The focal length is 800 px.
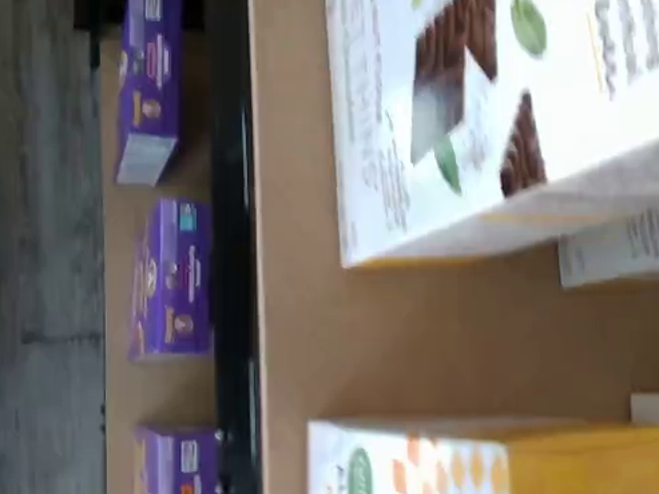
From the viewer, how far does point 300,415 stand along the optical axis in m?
0.278

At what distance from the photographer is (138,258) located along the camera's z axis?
2.844 ft

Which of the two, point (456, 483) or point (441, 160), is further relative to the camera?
point (441, 160)

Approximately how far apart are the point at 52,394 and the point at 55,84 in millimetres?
366

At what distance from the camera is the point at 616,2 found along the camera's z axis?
14.8 centimetres

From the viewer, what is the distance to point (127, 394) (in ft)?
2.935

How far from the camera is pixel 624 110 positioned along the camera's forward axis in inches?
5.79

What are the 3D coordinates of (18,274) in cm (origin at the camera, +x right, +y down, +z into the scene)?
(-35.2, 3.1, 94.1)

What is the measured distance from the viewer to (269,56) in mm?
298

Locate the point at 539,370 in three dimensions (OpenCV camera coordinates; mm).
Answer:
(82, 48, 311)

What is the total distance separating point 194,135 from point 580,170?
2.752 ft

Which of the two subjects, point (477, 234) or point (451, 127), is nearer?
point (451, 127)

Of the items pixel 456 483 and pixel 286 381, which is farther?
pixel 286 381

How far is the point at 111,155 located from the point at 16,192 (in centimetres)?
12.2

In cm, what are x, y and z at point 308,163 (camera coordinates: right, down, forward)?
(-0.8, -3.0, 29.5)

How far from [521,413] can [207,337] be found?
45.7 cm

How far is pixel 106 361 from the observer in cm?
90.1

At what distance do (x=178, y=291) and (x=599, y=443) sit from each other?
1.950ft

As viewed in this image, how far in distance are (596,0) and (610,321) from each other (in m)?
0.200

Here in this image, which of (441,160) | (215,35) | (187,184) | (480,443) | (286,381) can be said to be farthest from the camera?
(187,184)

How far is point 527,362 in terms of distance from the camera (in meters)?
0.310

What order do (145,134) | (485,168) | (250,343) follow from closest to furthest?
1. (485,168)
2. (250,343)
3. (145,134)

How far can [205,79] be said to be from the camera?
3.225ft
